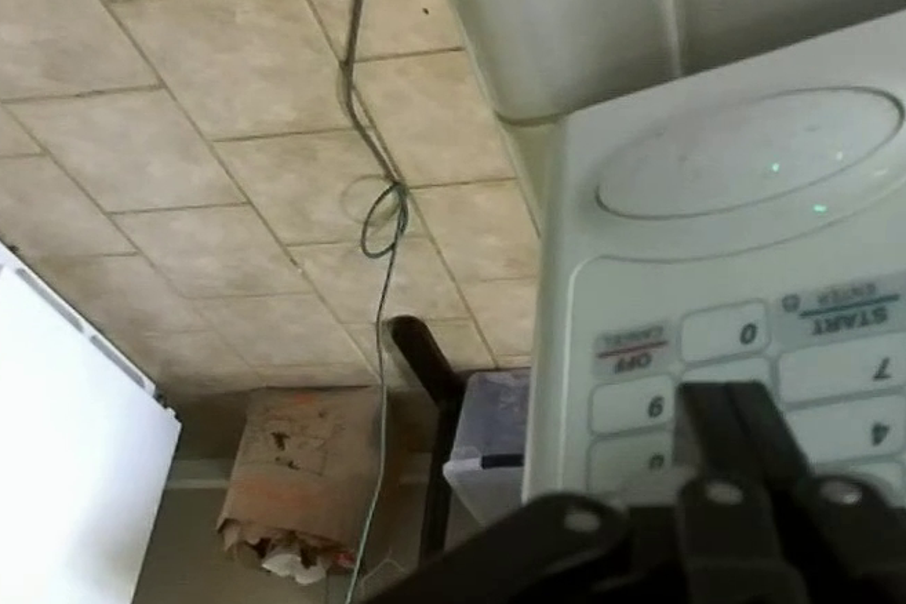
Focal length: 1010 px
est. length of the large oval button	0.063 m
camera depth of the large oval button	0.207 m
